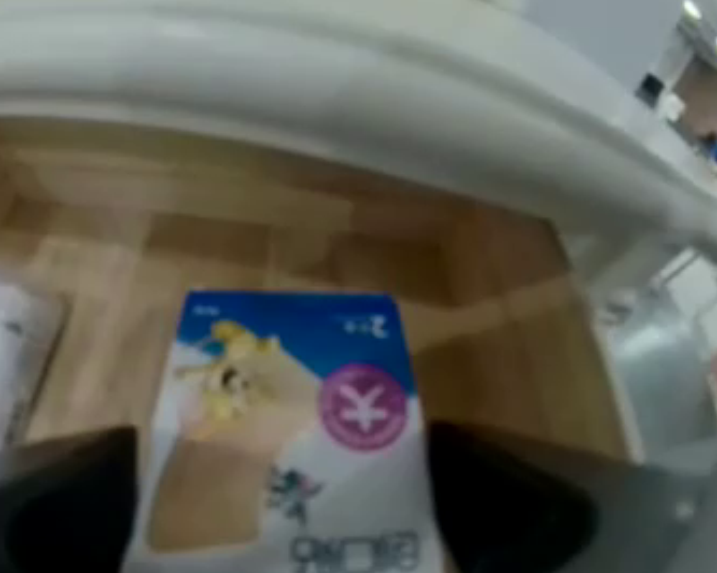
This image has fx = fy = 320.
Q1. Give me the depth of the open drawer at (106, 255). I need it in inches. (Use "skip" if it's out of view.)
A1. 5.8 inches, roughly.

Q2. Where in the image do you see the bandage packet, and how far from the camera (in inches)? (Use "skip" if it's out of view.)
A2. (285, 494), 3.2 inches

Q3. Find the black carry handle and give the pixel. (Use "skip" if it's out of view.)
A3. skip

